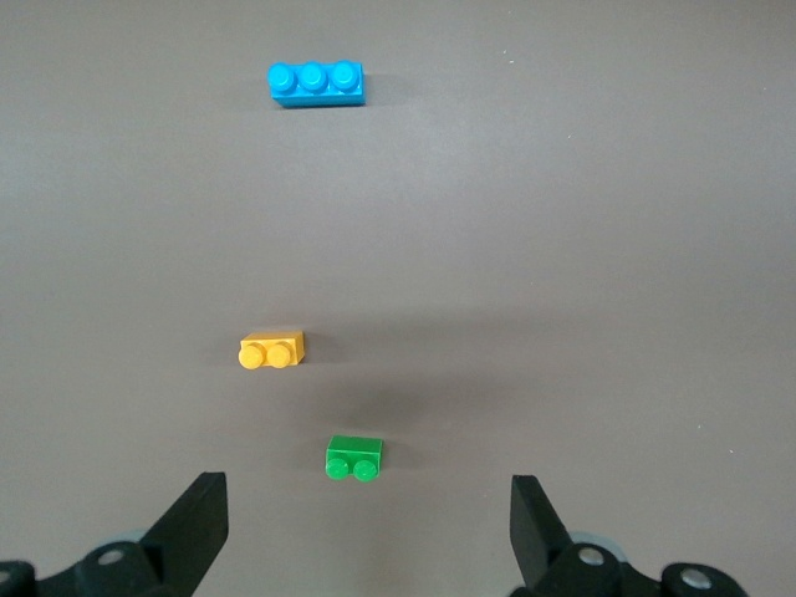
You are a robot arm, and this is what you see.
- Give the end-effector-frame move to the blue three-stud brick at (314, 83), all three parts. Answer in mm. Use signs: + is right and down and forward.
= -79, -255, 343
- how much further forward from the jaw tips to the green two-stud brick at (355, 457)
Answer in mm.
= 386
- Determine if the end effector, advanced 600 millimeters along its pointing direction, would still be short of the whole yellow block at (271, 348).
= no
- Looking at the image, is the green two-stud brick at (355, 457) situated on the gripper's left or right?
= left
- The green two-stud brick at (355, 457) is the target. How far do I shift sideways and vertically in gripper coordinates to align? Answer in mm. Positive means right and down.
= -45, 151
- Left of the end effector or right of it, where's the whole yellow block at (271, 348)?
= left
